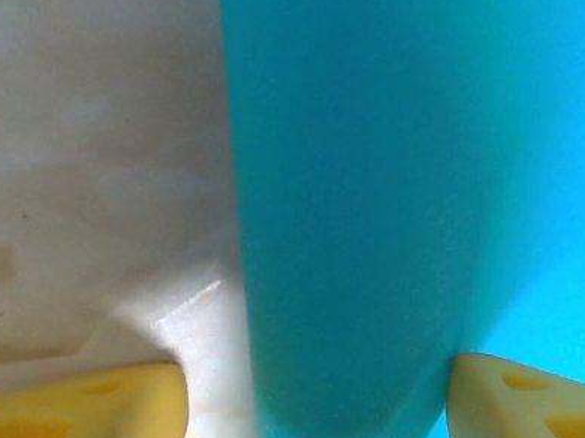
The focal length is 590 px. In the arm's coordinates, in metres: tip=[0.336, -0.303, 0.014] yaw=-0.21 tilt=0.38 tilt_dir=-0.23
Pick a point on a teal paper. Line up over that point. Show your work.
Teal paper: pixel (485, 2)
Where the gripper would land: (305, 372)
Offset right in the picture ≈ 0.025 m
Offset up in the picture ≈ 0.057 m
Picture right, in the arm's axes = (cos(yaw), sin(yaw)) = (cos(-0.21), sin(-0.21)) = (0.978, -0.208)
Picture up, in the arm's axes = (-sin(yaw), cos(yaw)) = (0.208, 0.978)
Move = offset right · picture right + offset up · picture up = 0.025 · (0.978, -0.208) + 0.057 · (0.208, 0.978) = (0.036, 0.051) m
Target = tip + move = (0.336, -0.303) + (0.036, 0.051) = (0.372, -0.252) m
Distance to move = √(0.036² + 0.051²) = 0.062 m
Lined up before the move (within 0.02 m)? 0.062 ≥ 0.02, so no
